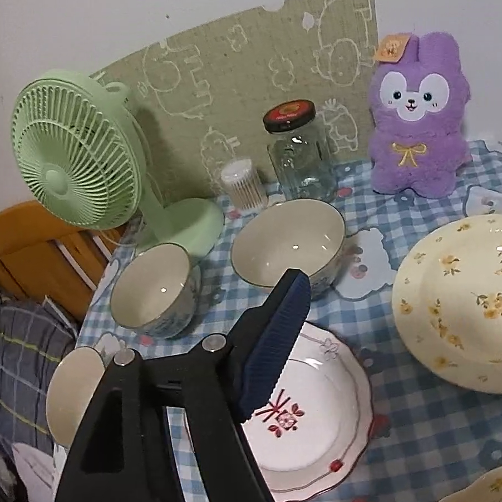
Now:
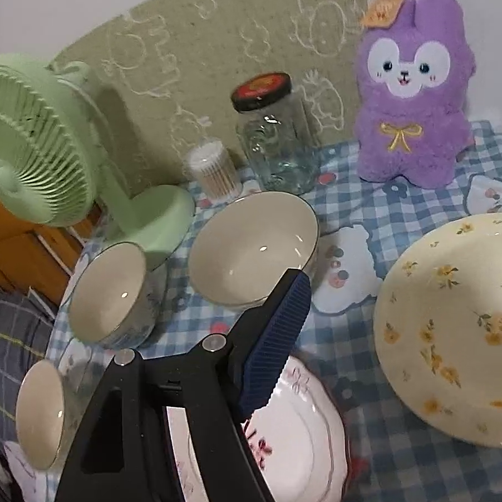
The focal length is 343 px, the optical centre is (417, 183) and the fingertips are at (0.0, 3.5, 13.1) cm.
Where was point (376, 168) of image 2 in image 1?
[388, 181]
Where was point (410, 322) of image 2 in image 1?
[421, 300]
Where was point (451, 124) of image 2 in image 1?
[451, 143]
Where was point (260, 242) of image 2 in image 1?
[292, 241]
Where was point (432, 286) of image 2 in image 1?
[438, 273]
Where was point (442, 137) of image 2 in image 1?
[444, 154]
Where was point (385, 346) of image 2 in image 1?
[402, 317]
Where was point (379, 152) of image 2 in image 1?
[391, 167]
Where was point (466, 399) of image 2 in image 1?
[468, 357]
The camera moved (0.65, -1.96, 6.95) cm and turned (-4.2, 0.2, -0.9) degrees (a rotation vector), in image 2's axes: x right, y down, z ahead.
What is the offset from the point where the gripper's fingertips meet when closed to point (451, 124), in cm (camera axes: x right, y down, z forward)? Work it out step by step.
Same point in image 1: (451, 143)
Lens distortion: small
With the camera's turn undone = (451, 143) rotated by (4.2, -0.2, 0.9) degrees = (451, 118)
Parallax in y = 118 − 124 = -6 px, too small to triangulate
Depth by eye ≈ 36.6 cm
Right of the camera = (x − centre x) × depth / focal length = (451 − 417) × 36.6 / 343 = 3.6 cm
Down from the camera = (y − centre y) × depth / focal length = (124 − 183) × 36.6 / 343 = -6.3 cm
Offset = (right, down, depth) − fingertips = (3.6, -6.3, 36.6) − (0.0, 3.5, 13.1) = (3.6, -9.8, 23.5) cm
Would closing now pinch that exact spot? no
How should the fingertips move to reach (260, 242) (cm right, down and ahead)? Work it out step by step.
Same point in image 1: (292, 241)
Lens distortion: too large to triangulate
Depth by eye ≈ 30.2 cm
Right of the camera ≈ -15.1 cm
Down from the camera ≈ 5.7 cm
Offset = (right, down, depth) − fingertips = (-15.1, 5.7, 30.2) − (0.0, 3.5, 13.1) = (-15.1, 2.2, 17.1) cm
Would closing now pinch that exact spot? no
